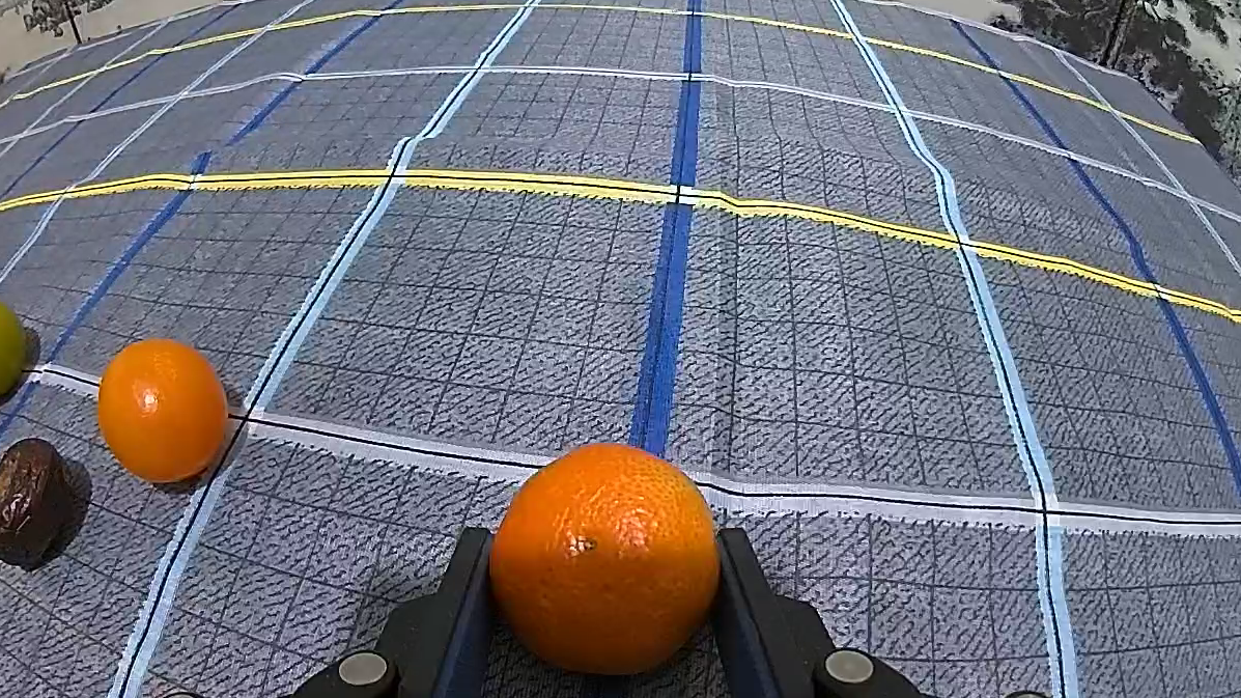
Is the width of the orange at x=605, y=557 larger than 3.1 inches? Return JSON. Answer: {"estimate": false}
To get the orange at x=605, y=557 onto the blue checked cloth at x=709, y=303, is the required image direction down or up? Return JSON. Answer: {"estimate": "up"}
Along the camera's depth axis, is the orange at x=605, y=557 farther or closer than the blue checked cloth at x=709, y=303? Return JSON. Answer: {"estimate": "closer"}
